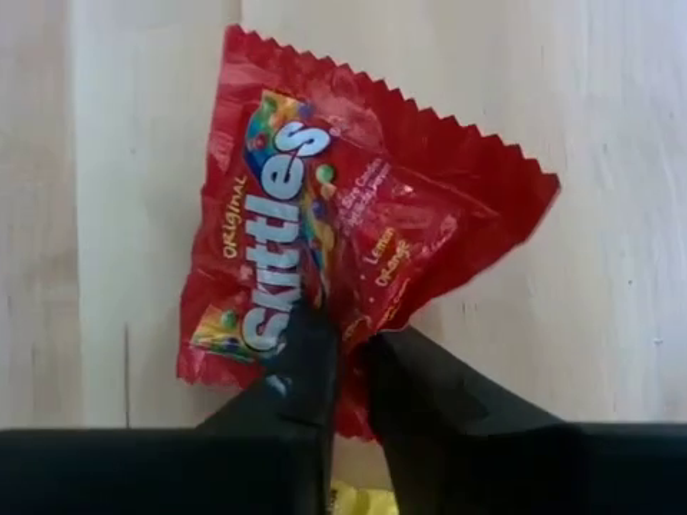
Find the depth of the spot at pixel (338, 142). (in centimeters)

Roughly 9.8cm.

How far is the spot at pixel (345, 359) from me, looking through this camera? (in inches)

About 3.8in.

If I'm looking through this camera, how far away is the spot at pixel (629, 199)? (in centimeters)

I'd say 12.2cm.

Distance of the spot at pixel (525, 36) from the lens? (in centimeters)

12.5cm from the camera.

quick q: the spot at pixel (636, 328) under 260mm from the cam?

Yes

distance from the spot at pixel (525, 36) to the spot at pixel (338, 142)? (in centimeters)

It comes to 6.6cm.

